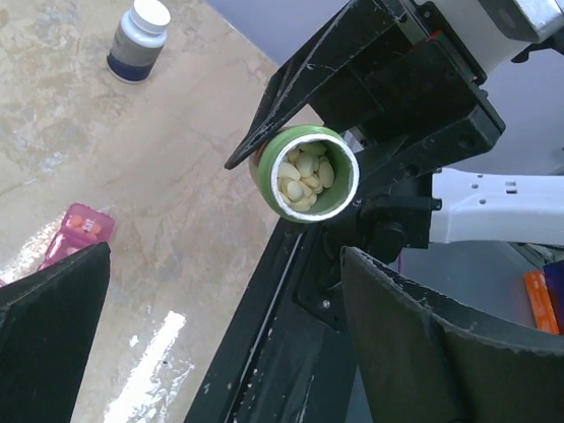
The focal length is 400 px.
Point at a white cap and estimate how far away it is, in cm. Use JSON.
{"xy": [149, 13], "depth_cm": 39.6}
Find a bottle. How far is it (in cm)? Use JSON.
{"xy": [140, 37], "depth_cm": 40.3}
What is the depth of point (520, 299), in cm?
67.5
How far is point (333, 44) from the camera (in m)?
0.198
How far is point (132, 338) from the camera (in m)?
0.333
